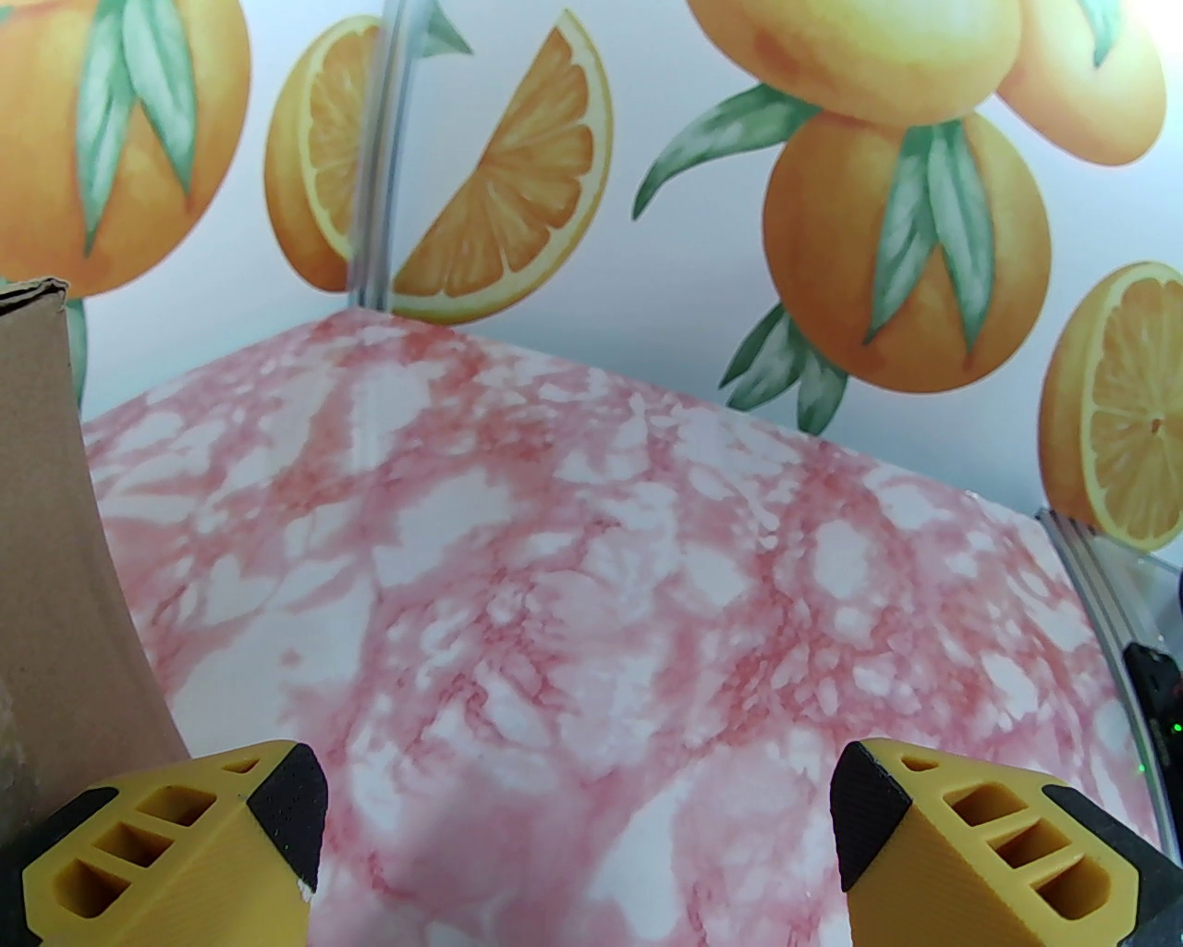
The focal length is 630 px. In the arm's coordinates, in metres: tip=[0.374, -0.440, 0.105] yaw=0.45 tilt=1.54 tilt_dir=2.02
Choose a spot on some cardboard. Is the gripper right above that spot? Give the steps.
Cardboard: at (84, 715)
Spot straight below the gripper: (504, 938)
Offset right in the picture ≈ -0.098 m
Offset up in the picture ≈ 0.001 m
Picture right, in the arm's axes = (cos(yaw), sin(yaw)) = (cos(0.45), sin(0.45)) = (0.900, 0.435)
Picture up, in the arm's axes = (-sin(yaw), cos(yaw)) = (-0.435, 0.900)
Move = offset right · picture right + offset up · picture up = -0.098 · (0.900, 0.435) + 0.001 · (-0.435, 0.900) = (-0.089, -0.042) m
New position = tip + move = (0.374, -0.440) + (-0.089, -0.042) = (0.285, -0.482) m
Distance to move = √((-0.089)² + (-0.042)²) = 0.098 m
Lined up (within 0.02 m)? 0.098 ≥ 0.02, so no
